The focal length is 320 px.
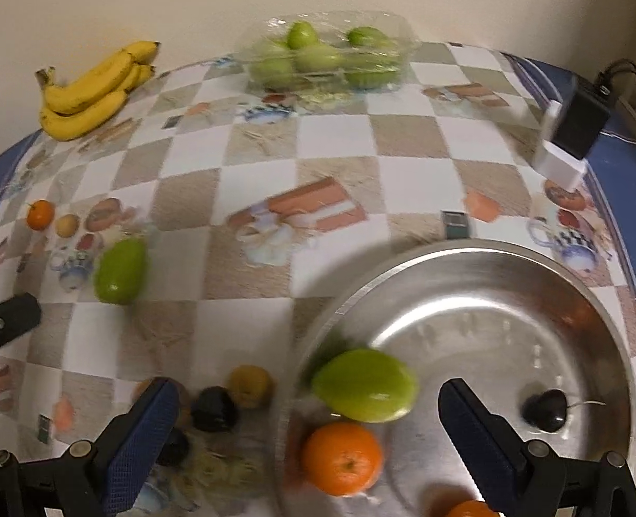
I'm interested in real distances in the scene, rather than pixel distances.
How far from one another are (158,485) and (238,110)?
0.345 metres

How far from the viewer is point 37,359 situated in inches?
7.88

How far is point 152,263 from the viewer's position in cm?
23.1

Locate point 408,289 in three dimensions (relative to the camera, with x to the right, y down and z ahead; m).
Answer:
(0.052, 0.017, 0.181)

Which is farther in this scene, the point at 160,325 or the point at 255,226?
the point at 255,226

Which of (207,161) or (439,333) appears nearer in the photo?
(439,333)

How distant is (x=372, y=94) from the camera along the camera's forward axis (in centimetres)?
30.2

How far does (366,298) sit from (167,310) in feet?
0.464

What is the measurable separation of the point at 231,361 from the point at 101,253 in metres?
0.169

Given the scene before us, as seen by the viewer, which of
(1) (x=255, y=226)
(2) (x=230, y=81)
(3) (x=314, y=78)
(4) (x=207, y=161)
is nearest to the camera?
(1) (x=255, y=226)

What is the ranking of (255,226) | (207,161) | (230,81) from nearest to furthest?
(255,226) → (207,161) → (230,81)

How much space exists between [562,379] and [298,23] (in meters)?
0.441

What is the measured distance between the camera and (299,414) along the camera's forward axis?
0.149m

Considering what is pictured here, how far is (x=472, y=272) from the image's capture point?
0.181 m

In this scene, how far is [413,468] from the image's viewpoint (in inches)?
5.83

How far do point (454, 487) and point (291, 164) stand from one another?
0.264 meters

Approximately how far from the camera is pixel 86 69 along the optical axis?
361mm

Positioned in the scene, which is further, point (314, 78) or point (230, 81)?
point (230, 81)

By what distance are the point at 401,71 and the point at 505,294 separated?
245 mm

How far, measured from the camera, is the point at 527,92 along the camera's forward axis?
0.998 feet

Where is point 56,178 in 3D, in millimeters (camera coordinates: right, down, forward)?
(-347, -119, 316)

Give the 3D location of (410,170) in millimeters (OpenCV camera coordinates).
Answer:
(75, -73, 248)

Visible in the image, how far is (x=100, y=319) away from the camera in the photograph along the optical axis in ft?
0.699
